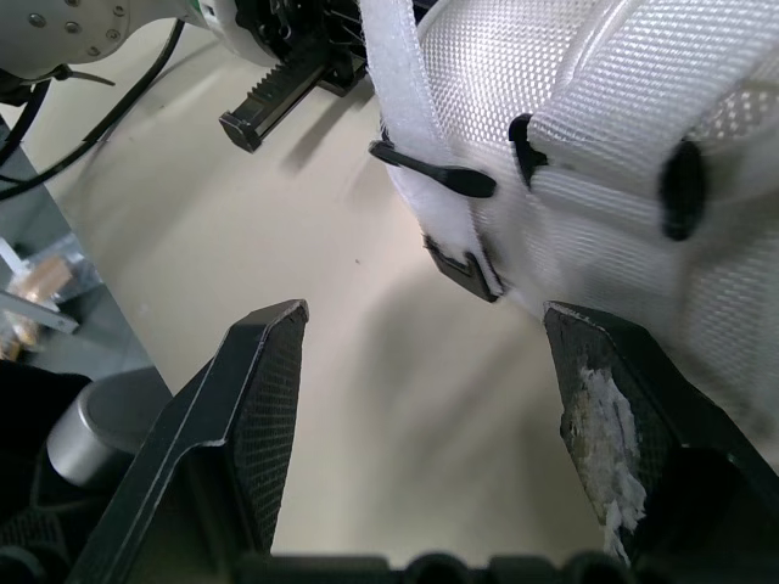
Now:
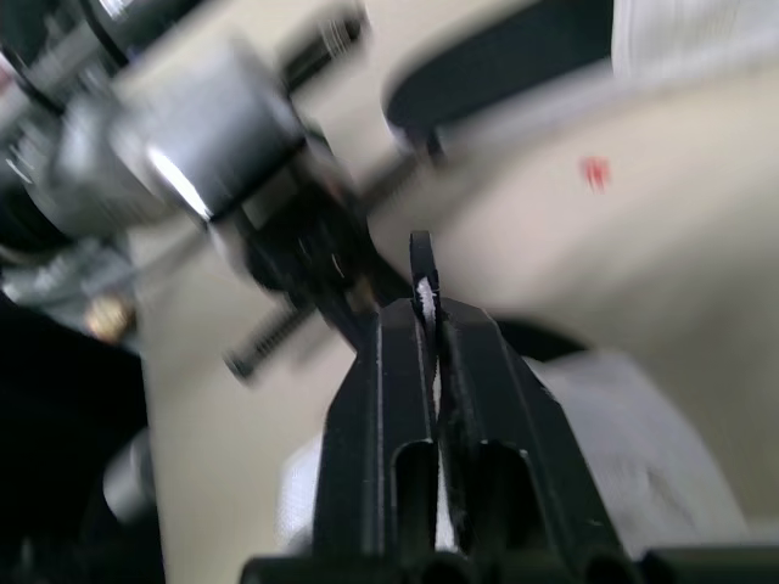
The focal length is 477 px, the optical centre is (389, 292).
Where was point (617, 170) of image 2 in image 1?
out of view
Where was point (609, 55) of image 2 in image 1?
out of view
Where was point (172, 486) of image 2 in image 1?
[171, 335]
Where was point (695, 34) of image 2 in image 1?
out of view
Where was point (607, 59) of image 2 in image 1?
out of view
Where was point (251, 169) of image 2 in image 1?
out of view
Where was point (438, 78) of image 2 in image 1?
out of view
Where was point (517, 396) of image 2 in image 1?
on the gripper
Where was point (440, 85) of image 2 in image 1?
out of view
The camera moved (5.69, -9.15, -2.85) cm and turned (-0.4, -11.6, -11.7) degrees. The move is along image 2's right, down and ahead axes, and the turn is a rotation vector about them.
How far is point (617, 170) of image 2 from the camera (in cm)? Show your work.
In image 1: out of view, so can't triangulate
Depth ≈ 19.5 cm
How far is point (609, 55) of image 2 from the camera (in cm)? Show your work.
In image 1: out of view, so can't triangulate
Depth ≈ 19.9 cm
